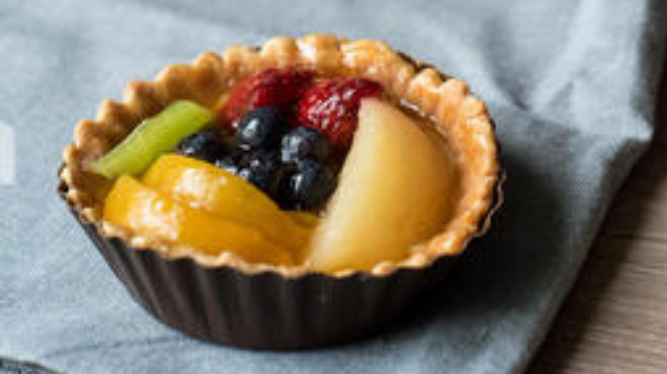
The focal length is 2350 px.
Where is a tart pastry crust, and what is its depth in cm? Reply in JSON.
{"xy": [325, 61], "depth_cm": 59.5}
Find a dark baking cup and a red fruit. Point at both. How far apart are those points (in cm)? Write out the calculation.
Dark baking cup: pixel (270, 293), depth ≈ 50.8 cm
Red fruit: pixel (264, 93), depth ≈ 56.5 cm
Difference in the image plane ≈ 3.7 cm
Depth difference = 56.5 − 50.8 = 5.7 cm
Distance = √(difference in the image plane² + depth difference²) = √(3.7² + 5.7²) = 6.8 cm
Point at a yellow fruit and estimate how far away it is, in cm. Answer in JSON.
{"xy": [185, 225], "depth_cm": 51.6}
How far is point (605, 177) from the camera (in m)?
0.575
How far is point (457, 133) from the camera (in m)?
0.567
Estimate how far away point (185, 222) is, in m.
0.516
